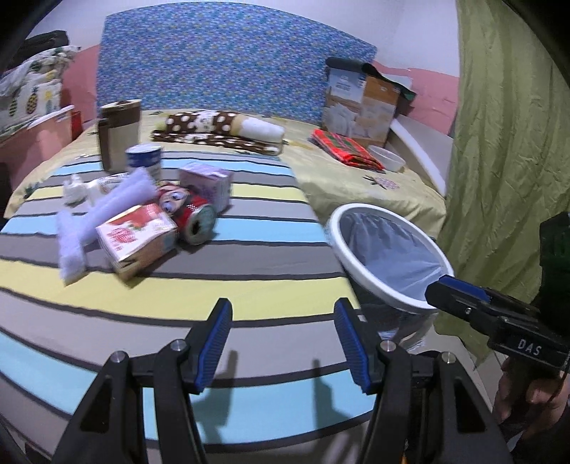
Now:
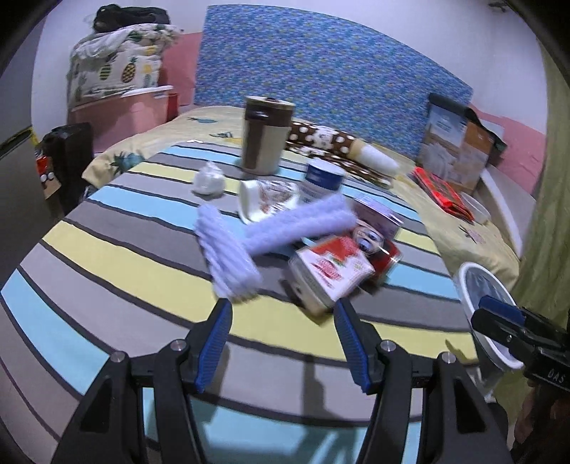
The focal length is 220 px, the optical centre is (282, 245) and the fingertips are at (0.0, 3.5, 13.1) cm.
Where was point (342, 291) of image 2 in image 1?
[132, 251]
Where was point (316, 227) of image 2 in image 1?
[118, 203]
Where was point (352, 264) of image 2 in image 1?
[152, 226]
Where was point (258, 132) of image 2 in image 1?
[106, 136]
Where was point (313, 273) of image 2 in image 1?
[107, 242]
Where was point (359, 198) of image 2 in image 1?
[183, 166]
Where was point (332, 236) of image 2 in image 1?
[135, 206]
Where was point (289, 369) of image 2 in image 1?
[101, 327]
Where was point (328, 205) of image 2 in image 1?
[130, 181]
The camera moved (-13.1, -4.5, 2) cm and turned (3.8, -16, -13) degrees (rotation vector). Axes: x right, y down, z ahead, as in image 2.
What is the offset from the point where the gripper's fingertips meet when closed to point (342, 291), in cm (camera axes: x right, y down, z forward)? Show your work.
In image 1: (132, 251)
Lens distortion: too large to triangulate
Depth ≈ 17.1 cm
Right of the camera ≈ 4.9 cm
Down from the camera ≈ 3.7 cm
Offset = (right, down, depth) − fingertips = (4.9, 3.7, 17.1) − (0.0, 3.5, 13.1) = (4.9, 0.2, 4.0) cm
Would the fingertips close on that exact spot? no
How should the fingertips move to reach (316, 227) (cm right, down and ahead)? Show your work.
In image 1: (118, 203)
Lens distortion: too large to triangulate
Depth ≈ 19.7 cm
Right of the camera = (x − centre x) × depth ÷ focal length = (316 − 282) × 19.7 ÷ 220 = 3.0 cm
Down from the camera = (y − centre y) × depth ÷ focal length = (227 − 245) × 19.7 ÷ 220 = -1.6 cm
Offset = (right, down, depth) − fingertips = (3.0, -1.6, 19.7) − (0.0, 3.5, 13.1) = (3.0, -5.1, 6.6) cm
Would the fingertips close on that exact spot? no
